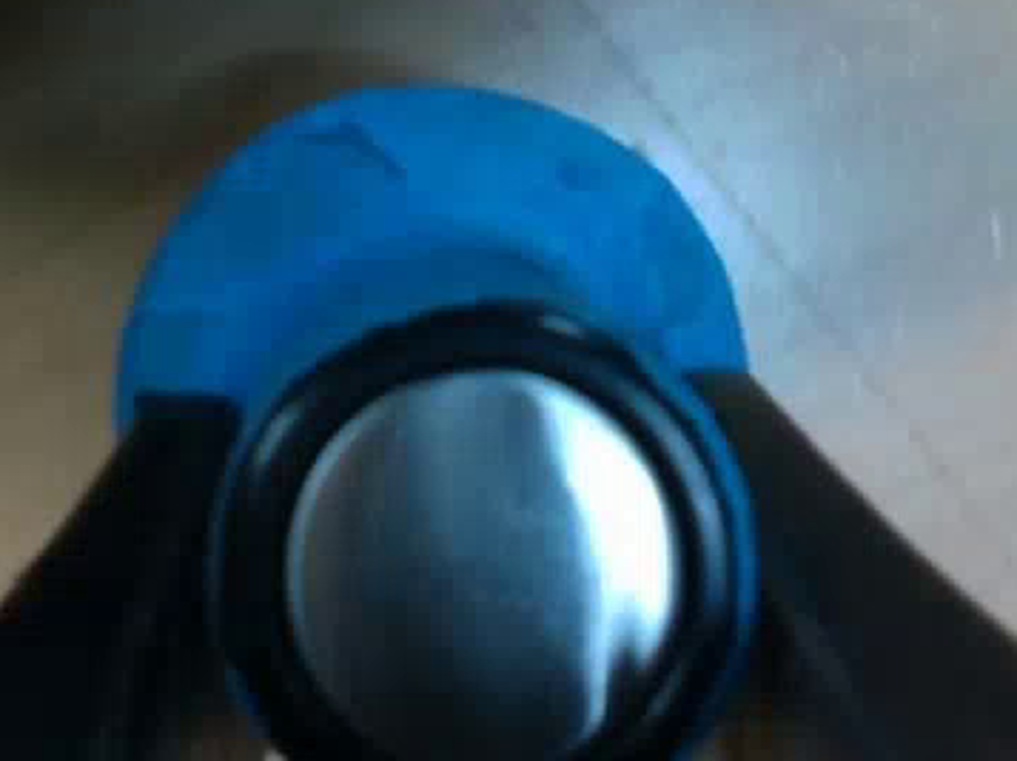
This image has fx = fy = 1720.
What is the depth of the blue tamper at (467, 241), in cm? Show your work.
Actual size ≈ 4.3 cm
Opposite edges: (139, 288), (692, 210)
Size in pixels = √((692 - 139)² + (288 - 210)²) = 558 px
Depth = focal length × actual size / size in pixels = 1720 × 4.3 / 558 = 13.3 cm
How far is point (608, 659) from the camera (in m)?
0.080
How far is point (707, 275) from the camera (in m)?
0.135
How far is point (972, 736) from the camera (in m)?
0.068
